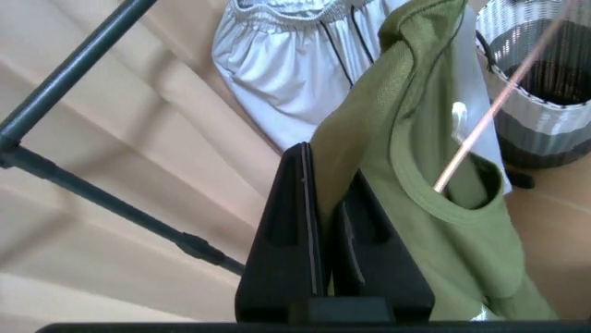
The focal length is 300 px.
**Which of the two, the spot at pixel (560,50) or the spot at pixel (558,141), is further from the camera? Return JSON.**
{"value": "spot at pixel (560,50)"}

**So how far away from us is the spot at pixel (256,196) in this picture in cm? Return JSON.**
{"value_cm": 82.5}

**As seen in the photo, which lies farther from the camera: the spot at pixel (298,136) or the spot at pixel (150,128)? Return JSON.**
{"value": "spot at pixel (298,136)"}

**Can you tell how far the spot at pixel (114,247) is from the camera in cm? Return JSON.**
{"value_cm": 64.3}

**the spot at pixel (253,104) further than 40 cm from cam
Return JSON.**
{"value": true}

